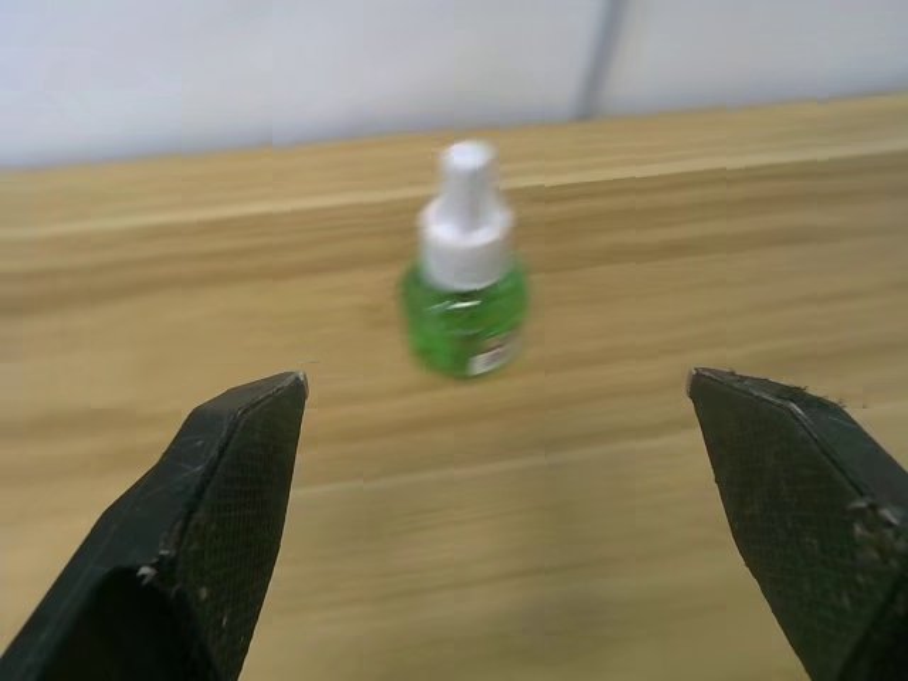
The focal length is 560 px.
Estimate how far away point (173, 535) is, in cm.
5.7
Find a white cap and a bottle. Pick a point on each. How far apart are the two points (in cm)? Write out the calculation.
White cap: pixel (464, 226), depth: about 15.9 cm
Bottle: pixel (464, 284), depth: about 16.5 cm
Offset in the image plane: about 1.6 cm
Depth offset = 16.5 - 15.9 = 0.6 cm
Distance = sqrt(offset in the image plane^2 + depth offset^2) = sqrt(1.6^2 + 0.6^2) = 1.7 cm
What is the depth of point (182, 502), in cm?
6.0
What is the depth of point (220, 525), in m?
0.064
